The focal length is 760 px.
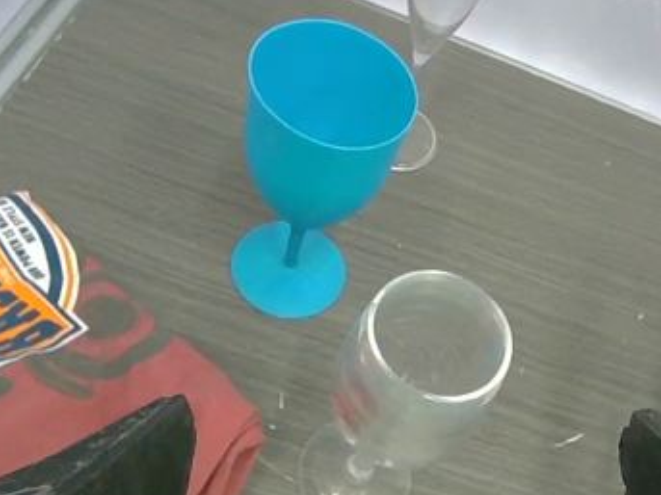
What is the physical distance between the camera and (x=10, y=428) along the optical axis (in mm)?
369

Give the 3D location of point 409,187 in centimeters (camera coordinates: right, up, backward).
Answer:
(5.9, 4.3, -56.1)

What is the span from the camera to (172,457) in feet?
0.45

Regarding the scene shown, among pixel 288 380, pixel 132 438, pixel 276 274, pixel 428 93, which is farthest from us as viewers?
pixel 428 93

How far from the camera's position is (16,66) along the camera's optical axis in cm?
57.1

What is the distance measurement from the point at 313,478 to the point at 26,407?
155 mm

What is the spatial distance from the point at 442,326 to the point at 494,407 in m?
0.18

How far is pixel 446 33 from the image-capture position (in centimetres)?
49.7

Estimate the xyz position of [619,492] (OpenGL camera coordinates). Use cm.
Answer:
(18.3, -15.5, -44.9)

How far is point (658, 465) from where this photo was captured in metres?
0.12

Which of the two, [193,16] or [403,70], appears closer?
[403,70]

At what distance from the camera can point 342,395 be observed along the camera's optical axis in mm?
307

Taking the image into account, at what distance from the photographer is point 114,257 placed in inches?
19.18

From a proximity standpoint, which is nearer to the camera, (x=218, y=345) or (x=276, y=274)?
(x=218, y=345)

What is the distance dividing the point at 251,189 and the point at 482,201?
0.17 meters

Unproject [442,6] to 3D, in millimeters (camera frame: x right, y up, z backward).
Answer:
(69, 145, -471)

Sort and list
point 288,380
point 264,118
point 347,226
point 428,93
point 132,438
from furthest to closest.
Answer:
point 428,93 > point 347,226 > point 288,380 > point 264,118 > point 132,438

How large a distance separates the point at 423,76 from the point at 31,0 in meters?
0.32

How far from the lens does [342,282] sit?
1.644ft

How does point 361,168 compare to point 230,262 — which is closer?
point 361,168

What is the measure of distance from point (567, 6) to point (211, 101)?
0.30m

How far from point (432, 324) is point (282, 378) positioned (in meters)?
0.17

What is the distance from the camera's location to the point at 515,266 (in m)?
0.54
